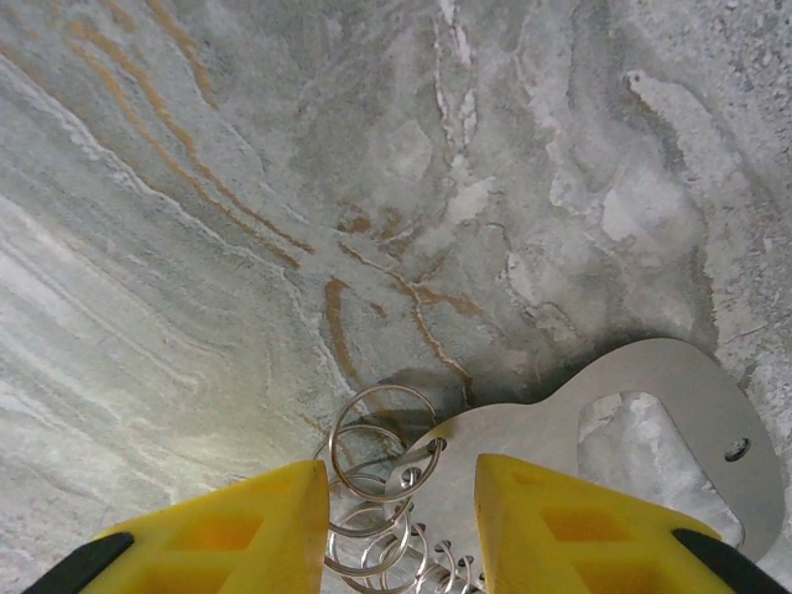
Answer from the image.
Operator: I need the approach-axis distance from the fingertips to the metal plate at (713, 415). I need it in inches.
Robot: That'd be 1.0 inches.
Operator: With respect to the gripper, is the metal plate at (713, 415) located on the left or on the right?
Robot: Right for the metal plate at (713, 415).
